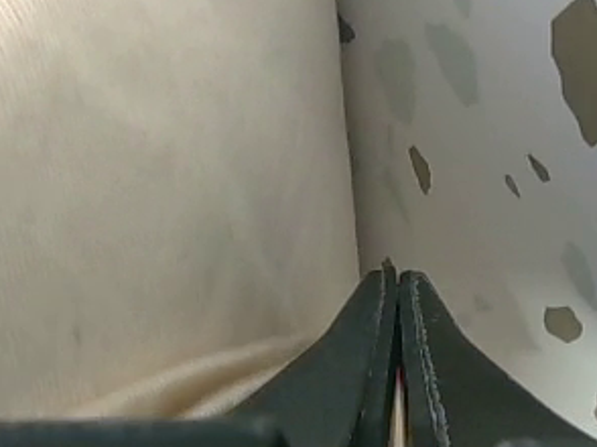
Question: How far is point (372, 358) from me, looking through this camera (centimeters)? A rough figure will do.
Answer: Roughly 10 cm from the viewpoint.

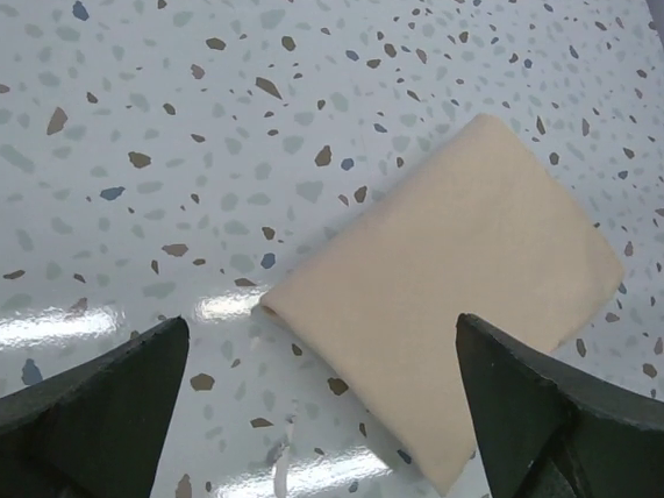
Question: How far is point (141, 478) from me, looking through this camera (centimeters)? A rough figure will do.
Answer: Roughly 11 cm from the viewpoint.

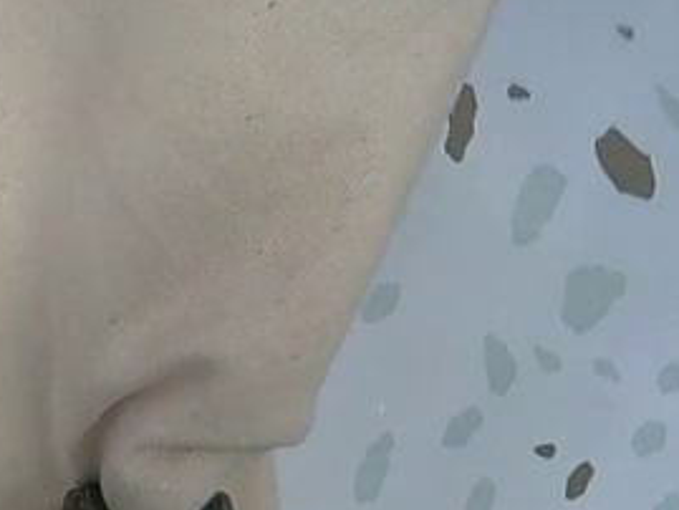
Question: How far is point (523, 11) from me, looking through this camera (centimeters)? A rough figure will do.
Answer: Roughly 25 cm from the viewpoint.

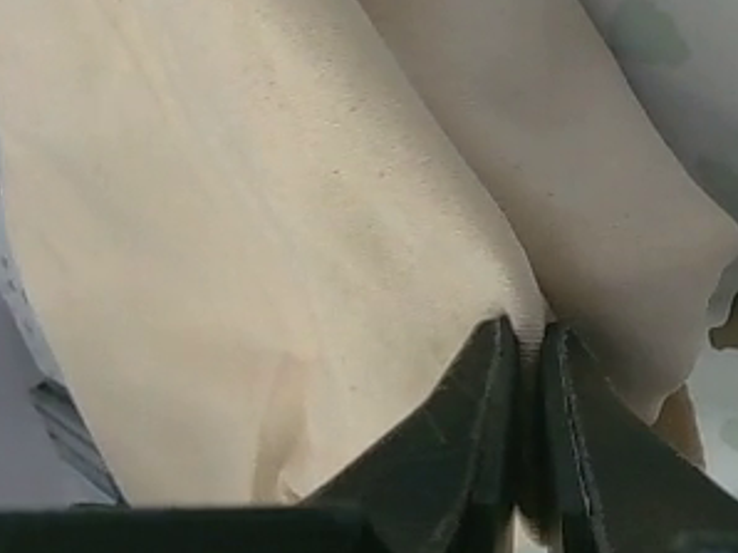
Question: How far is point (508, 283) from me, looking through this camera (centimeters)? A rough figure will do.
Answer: Roughly 14 cm from the viewpoint.

